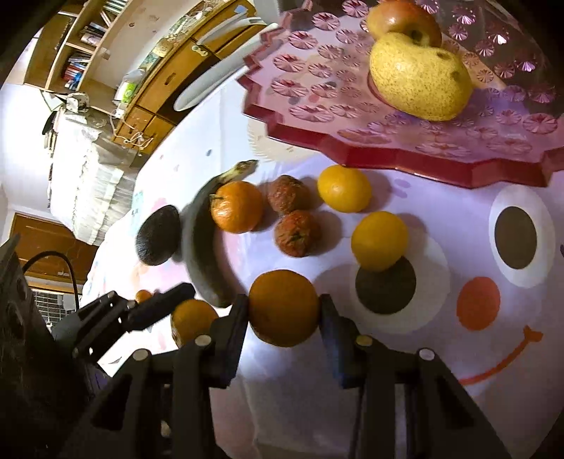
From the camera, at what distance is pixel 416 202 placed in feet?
0.391

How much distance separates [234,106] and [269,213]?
0.615ft

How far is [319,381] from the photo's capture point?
134 mm

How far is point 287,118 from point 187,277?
212 millimetres

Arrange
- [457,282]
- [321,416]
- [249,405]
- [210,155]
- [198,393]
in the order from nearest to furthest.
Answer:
[198,393] < [457,282] < [321,416] < [249,405] < [210,155]

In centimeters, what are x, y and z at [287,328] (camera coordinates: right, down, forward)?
(0.2, 4.2, 10.2)

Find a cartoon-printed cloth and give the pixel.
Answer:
(440, 353)

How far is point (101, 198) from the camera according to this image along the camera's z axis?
1248 millimetres

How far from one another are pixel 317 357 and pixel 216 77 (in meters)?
0.430

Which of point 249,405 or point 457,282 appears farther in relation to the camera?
point 249,405

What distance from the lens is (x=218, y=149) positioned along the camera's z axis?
249 mm

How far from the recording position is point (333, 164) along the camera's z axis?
158mm

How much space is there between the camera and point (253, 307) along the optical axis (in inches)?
4.30

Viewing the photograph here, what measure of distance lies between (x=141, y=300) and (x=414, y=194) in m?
0.348

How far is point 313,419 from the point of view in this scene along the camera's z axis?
0.129 meters

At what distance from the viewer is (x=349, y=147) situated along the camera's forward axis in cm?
7.4

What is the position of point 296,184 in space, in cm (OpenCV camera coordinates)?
(0.9, -4.3, 15.0)

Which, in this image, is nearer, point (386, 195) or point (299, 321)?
point (299, 321)
